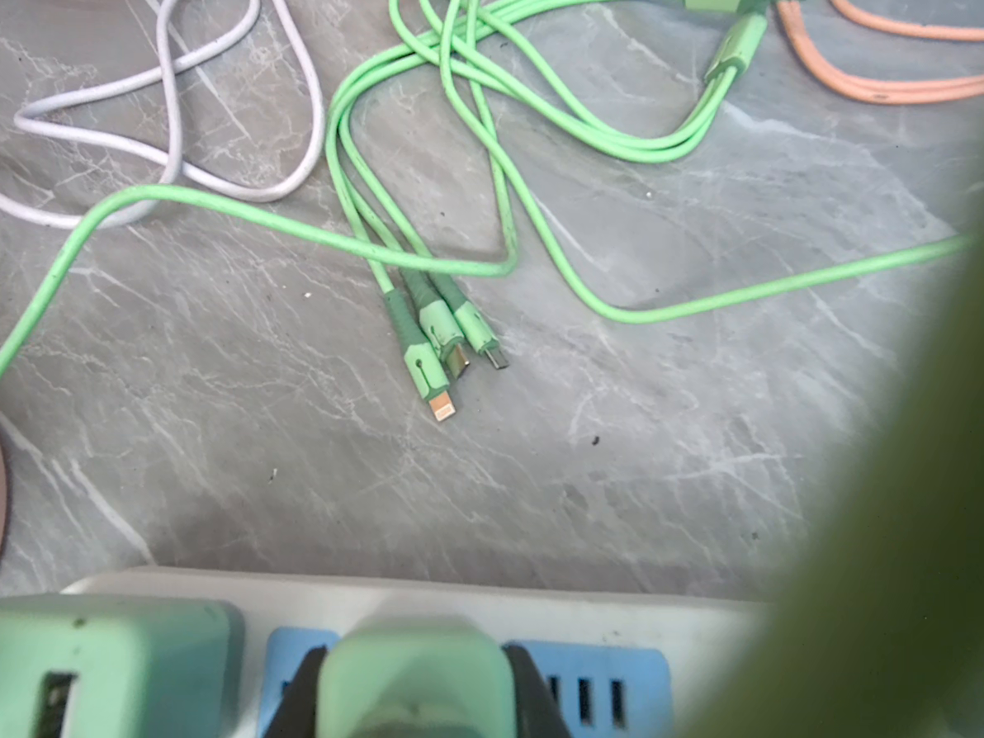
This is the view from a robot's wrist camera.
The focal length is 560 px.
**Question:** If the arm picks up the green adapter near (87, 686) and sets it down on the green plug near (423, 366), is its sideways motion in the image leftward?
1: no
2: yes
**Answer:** 1

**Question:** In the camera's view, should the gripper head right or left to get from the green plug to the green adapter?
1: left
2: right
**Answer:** 1

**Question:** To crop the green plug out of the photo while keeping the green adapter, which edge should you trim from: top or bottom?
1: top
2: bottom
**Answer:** 1

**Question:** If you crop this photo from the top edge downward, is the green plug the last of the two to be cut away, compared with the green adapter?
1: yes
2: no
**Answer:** 2

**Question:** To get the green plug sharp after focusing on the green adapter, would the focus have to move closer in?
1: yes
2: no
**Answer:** 2

